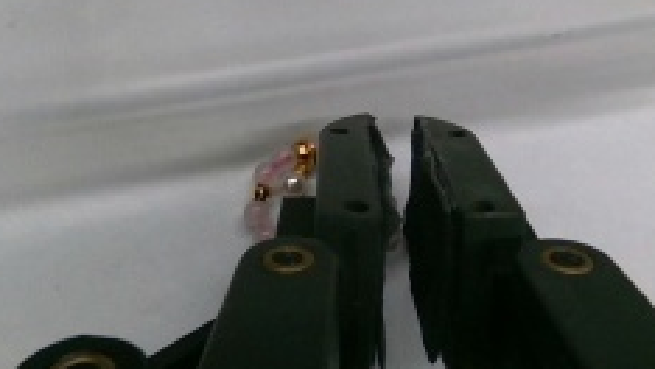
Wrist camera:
**Question:** Give the 3D distance separating pixel 323,68 and pixel 499,99. Measure in centimeters. Just the number.
**Answer:** 3.8

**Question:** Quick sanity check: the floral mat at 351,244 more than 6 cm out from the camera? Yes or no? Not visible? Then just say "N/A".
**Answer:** N/A

